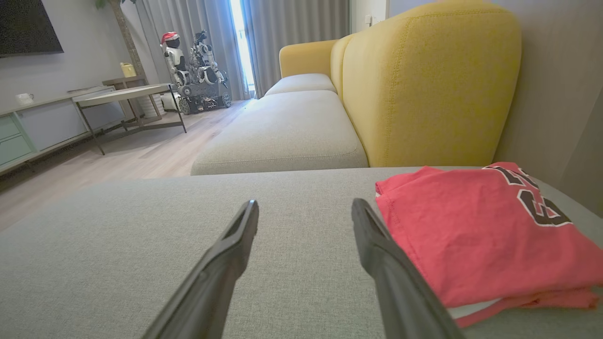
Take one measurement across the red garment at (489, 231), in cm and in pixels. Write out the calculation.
Physical span ≈ 14.7 cm
Edge pixels: (481, 169), (501, 310)
Apparent span = √((501 - 481)² + (310 - 169)²) = 142 px
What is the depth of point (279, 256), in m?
0.289
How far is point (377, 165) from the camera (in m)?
0.669
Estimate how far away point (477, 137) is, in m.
0.564
